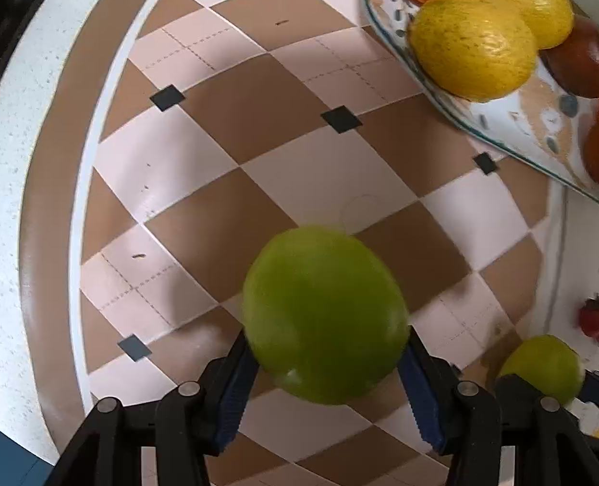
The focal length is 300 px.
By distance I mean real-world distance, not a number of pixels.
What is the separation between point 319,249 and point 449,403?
0.06 metres

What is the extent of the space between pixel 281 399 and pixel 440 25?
0.589 feet

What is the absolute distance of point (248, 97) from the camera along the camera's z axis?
121mm

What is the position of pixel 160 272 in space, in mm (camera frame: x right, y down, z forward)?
(-62, 13, 121)

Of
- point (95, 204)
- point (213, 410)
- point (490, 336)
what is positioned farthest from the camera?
point (490, 336)

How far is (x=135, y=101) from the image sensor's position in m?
0.12

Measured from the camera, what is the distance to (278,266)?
8.4 centimetres

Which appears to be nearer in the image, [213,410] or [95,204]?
[213,410]

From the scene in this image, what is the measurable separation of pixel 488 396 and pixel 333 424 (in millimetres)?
94

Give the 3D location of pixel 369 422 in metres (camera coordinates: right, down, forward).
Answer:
(0.036, 0.096, 0.134)

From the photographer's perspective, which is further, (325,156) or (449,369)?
(325,156)

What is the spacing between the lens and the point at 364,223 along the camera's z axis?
12.8cm

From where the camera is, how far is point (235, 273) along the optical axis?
12.4 centimetres

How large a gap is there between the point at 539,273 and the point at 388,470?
0.16 m

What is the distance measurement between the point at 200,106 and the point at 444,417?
0.15m

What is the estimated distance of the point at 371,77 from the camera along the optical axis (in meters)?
0.12

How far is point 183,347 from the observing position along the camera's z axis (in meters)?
0.12

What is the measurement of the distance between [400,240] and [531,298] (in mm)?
106

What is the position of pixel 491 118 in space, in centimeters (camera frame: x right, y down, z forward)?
(10.0, -6.8, 12.1)

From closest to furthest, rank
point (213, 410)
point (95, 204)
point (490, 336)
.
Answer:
point (213, 410)
point (95, 204)
point (490, 336)

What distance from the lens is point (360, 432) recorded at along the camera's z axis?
0.438ft

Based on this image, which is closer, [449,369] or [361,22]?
[449,369]

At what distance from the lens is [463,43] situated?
0.259 feet
